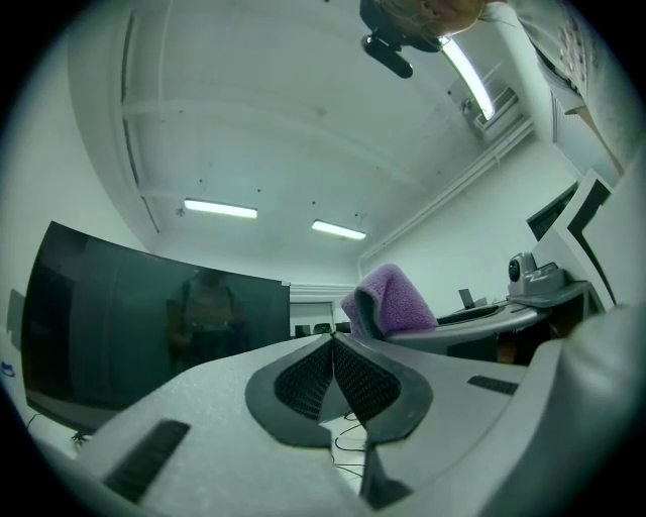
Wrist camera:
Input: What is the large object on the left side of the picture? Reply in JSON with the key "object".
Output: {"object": "a large dark screen"}
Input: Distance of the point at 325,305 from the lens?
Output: 402 cm
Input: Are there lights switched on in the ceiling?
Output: Yes, they are on.
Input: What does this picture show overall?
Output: A fisheye view from a gripper in a white-walled room, with a big dark screen on the left, a purple cloth near the middle, and part of a person at the top right.
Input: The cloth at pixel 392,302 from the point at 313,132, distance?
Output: 250 cm
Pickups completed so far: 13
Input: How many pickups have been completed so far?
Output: 13 pickups
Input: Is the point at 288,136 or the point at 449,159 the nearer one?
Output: the point at 288,136
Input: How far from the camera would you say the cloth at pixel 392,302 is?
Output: 11 cm
